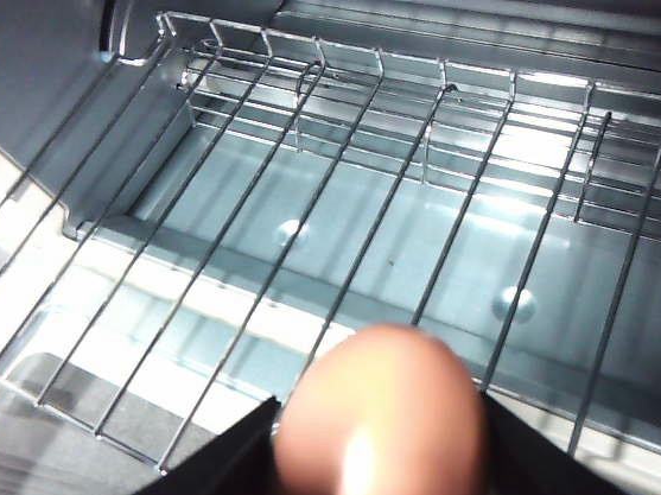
### What depth does the camera see the egg at?
[A] 402 millimeters [B] 84 millimeters [C] 141 millimeters [D] 238 millimeters
[B]

